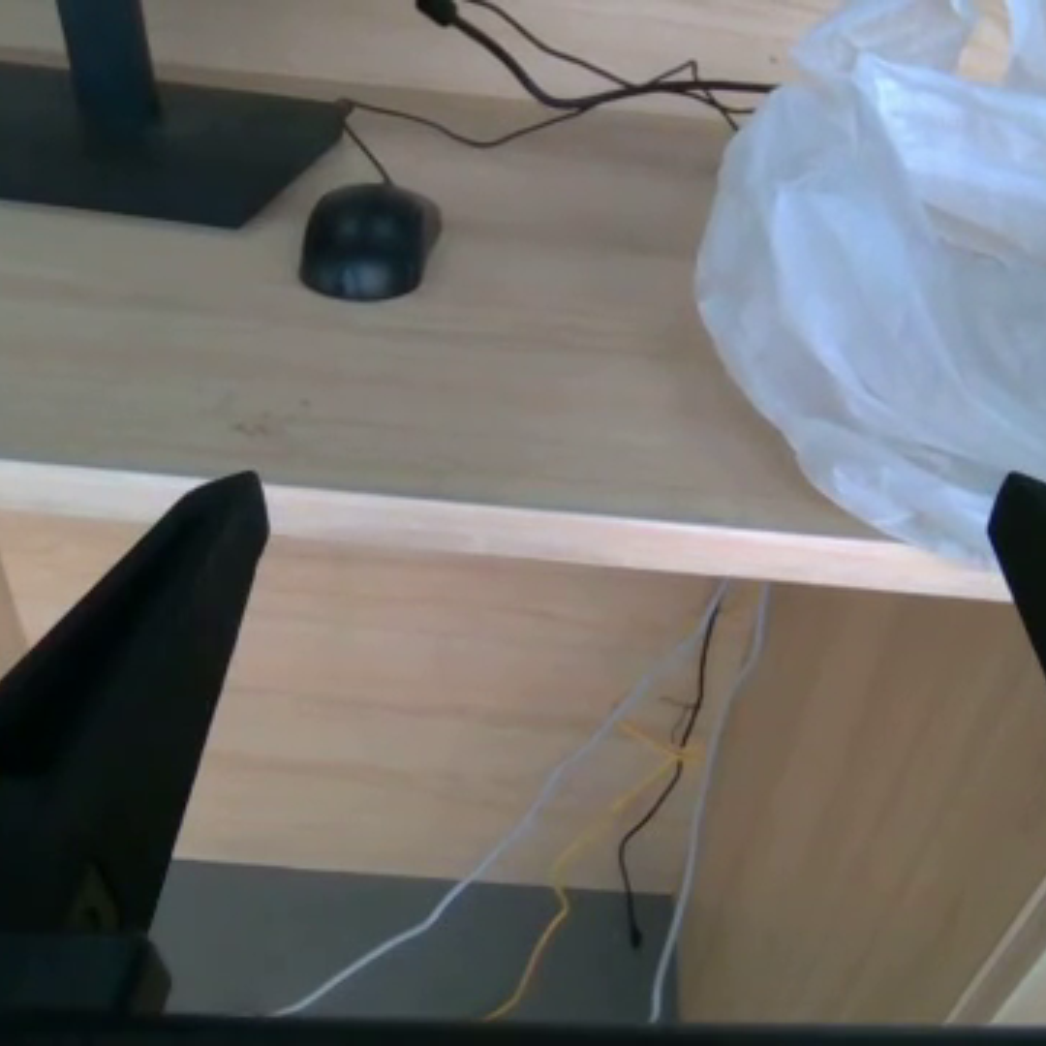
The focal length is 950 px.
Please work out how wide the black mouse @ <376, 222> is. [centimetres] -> Somewhere near 5.2 centimetres.
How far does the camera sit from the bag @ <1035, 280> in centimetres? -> Looks like 25.0 centimetres.
